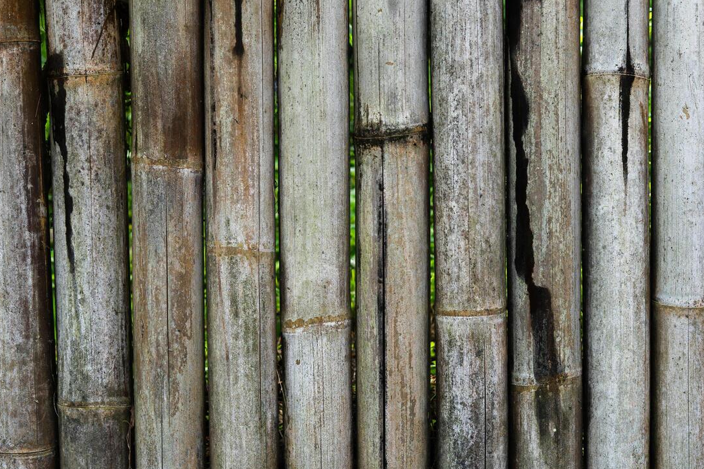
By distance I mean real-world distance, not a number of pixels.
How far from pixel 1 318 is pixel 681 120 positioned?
216 cm

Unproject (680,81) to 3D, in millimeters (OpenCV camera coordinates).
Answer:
(1008, -470, 2477)

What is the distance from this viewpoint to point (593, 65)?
2.47 metres

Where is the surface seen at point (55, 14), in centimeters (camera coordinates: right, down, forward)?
(-88, -65, 242)

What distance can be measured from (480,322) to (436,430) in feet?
1.26

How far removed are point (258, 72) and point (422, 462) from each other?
1281 millimetres

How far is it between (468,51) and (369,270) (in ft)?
2.34

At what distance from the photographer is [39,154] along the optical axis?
8.12 feet

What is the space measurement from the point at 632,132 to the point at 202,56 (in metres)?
1.32

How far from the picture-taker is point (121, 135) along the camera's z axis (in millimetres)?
2480

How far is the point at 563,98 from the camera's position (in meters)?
2.44

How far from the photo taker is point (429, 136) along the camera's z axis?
2456 mm

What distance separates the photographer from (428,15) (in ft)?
7.99

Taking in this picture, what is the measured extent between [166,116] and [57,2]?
0.47m

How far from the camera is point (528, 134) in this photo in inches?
96.4

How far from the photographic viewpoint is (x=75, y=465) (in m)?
2.53

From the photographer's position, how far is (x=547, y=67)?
2.43 metres

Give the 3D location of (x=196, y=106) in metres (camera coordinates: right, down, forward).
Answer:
(-0.46, -0.38, 2.43)
